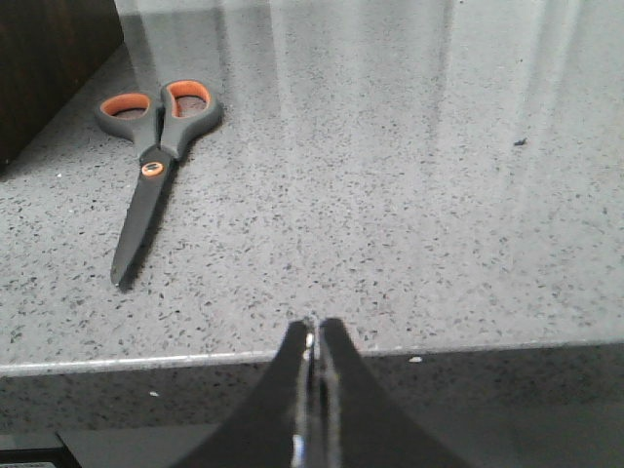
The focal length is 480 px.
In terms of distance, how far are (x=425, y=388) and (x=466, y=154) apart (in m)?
0.143

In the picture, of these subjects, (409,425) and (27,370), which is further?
(27,370)

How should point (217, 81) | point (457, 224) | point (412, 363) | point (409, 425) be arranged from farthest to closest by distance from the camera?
point (217, 81) → point (457, 224) → point (412, 363) → point (409, 425)

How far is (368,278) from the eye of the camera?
191 mm

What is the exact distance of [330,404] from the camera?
0.256 feet

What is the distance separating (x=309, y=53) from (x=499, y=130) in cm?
19.7

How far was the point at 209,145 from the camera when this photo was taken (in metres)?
0.287

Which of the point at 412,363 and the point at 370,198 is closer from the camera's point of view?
the point at 412,363

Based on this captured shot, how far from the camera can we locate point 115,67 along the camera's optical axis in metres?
0.402

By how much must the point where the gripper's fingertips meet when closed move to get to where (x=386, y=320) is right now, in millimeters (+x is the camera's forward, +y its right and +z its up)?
(56, 25, -3)

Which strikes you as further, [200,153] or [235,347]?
[200,153]

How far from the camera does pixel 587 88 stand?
32.8cm

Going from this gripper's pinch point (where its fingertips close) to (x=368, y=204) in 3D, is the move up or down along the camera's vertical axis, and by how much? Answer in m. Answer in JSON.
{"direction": "up", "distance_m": 0.041}

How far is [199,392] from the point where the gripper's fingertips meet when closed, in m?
0.070

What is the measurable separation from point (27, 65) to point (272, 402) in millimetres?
307

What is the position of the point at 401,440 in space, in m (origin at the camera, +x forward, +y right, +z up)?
(0.067, 0.012, -0.030)

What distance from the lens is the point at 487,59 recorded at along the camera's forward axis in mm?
380

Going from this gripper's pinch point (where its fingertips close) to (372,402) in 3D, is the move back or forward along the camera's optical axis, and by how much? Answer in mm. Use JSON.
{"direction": "back", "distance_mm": 40}

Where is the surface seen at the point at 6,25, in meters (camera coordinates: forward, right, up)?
(0.277, -0.179, 0.115)

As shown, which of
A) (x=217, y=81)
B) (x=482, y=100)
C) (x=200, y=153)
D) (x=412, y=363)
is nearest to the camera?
(x=412, y=363)

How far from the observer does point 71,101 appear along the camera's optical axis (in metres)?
0.347

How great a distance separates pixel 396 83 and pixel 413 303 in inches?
8.63

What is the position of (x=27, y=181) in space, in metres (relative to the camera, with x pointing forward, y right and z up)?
(0.262, -0.156, 0.023)

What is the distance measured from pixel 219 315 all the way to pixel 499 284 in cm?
10.8

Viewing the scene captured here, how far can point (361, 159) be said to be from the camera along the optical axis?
26.6 cm

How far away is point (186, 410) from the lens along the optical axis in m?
0.170

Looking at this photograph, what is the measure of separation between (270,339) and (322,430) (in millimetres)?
75
